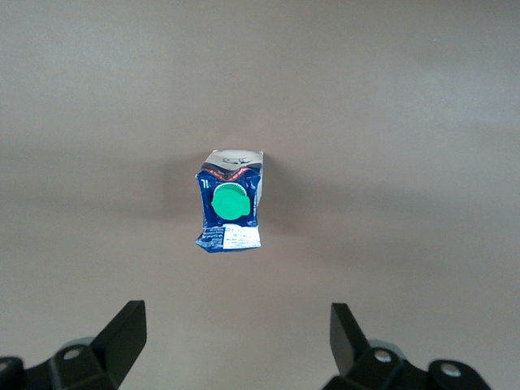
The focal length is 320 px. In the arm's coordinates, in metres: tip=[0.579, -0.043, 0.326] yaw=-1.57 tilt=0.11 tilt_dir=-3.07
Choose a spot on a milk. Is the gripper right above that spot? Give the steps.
Milk: pixel (229, 210)
Going straight down, the gripper lands at: (248, 219)
Gap right in the image ≈ -0.018 m
Gap up in the image ≈ 0.012 m
Image right, in the arm's axes = (cos(yaw), sin(yaw)) = (cos(-1.57), sin(-1.57)) = (0.001, -1.000)
Image up, in the arm's axes = (-sin(yaw), cos(yaw)) = (1.000, 0.001)
Move = gap right × image right + gap up × image up = -0.018 × (0.001, -1.000) + 0.012 × (1.000, 0.001) = (0.012, 0.018) m
New position = tip + move = (0.579, -0.043) + (0.012, 0.018) = (0.591, -0.025) m
Distance to move = √(0.012² + 0.018²) = 0.022 m
Lined up (within 0.02 m)? 0.022 ≥ 0.02, so no
